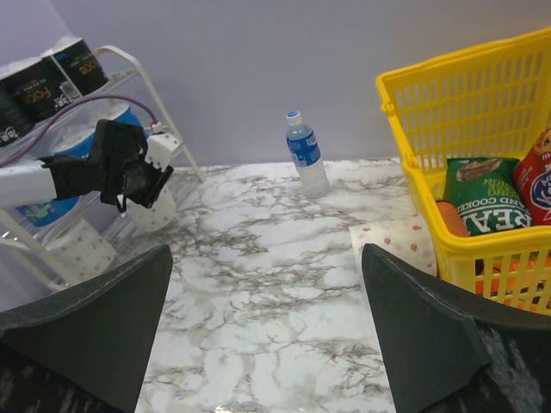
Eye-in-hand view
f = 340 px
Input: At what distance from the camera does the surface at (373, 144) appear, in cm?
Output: approximately 83.6 cm
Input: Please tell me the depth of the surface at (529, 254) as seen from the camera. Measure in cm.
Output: approximately 33.4 cm
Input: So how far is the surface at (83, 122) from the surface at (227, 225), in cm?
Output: approximately 43.9 cm
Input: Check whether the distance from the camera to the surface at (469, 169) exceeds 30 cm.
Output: yes
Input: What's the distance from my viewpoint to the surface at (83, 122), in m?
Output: approximately 0.827 m
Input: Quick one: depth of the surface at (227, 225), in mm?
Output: approximately 832 mm
